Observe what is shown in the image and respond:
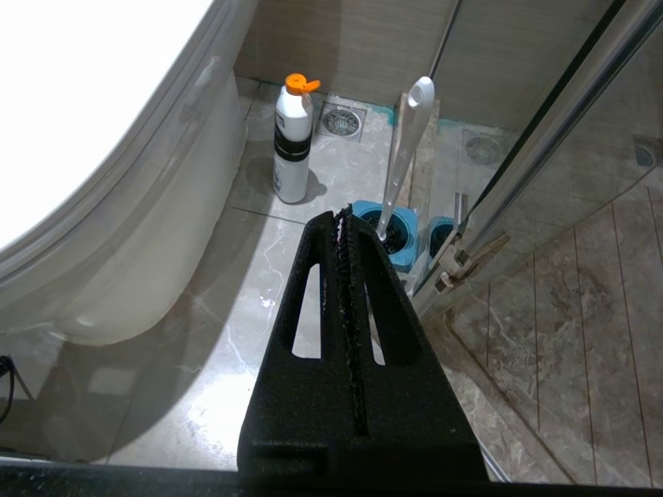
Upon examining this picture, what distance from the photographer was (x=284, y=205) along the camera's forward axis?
0.843 meters

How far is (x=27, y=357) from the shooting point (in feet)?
2.166

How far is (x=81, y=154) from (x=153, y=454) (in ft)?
1.555

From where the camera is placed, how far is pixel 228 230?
799mm

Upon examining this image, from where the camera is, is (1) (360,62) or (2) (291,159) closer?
(2) (291,159)

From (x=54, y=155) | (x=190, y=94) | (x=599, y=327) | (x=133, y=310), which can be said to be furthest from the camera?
(x=599, y=327)

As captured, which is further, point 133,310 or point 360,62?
point 360,62

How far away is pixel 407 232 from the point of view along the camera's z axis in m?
0.640

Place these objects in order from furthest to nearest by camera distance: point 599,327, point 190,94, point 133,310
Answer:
point 599,327 > point 133,310 > point 190,94

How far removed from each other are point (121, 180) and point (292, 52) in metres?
0.667

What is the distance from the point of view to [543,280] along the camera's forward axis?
812 millimetres

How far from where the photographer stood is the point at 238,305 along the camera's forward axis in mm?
739

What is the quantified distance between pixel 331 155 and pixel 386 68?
21.3cm

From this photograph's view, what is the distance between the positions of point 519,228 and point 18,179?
16.44 inches

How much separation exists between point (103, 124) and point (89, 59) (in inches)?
3.27

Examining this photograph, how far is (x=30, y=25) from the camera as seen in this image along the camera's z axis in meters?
0.395

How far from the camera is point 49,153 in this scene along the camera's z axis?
328mm

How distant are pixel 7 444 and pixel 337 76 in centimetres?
88.4

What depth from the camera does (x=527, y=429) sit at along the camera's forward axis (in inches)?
26.50

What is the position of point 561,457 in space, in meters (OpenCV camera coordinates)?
(0.329, 0.302, 0.666)

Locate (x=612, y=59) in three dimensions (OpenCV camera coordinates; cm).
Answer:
(16.4, -11.1, 27.4)

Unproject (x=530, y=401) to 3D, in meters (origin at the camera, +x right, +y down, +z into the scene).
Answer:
(0.298, 0.231, 0.696)
